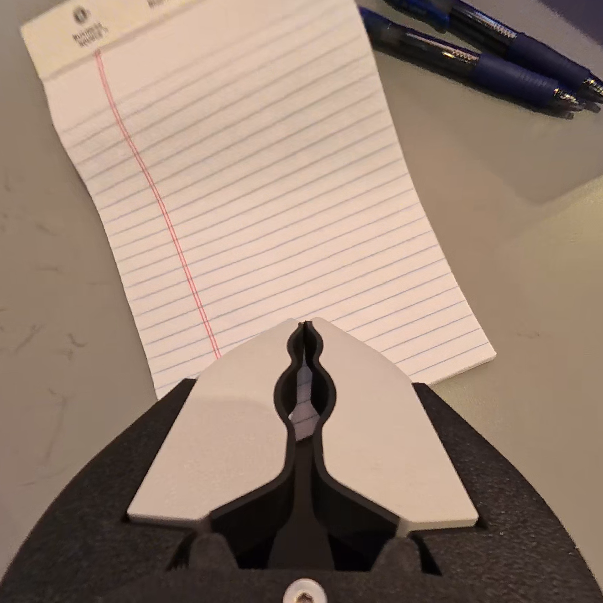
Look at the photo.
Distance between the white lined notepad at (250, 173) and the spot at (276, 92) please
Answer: I'd say 4.9 cm.
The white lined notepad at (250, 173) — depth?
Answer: Around 17.9 cm.
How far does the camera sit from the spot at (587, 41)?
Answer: I'd say 20.9 cm.
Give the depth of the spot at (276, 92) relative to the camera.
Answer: It's about 19.7 cm away.
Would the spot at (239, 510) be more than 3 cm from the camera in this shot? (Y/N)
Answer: Y
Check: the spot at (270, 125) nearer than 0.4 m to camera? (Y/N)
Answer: Y
